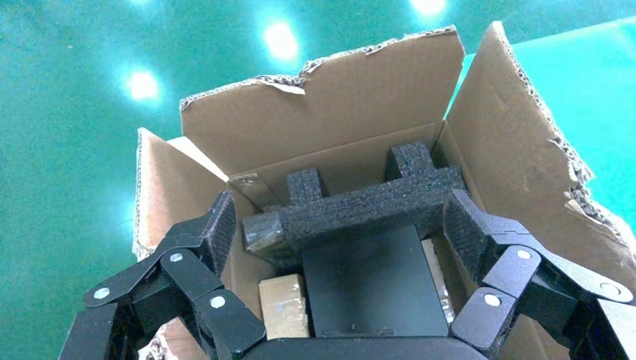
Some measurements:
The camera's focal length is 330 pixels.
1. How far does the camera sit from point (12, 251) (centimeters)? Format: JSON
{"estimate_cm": 45.9}
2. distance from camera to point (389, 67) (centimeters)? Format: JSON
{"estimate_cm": 23.8}
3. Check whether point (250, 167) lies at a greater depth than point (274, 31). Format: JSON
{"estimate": false}
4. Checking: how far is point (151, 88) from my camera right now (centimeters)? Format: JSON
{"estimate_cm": 50.3}
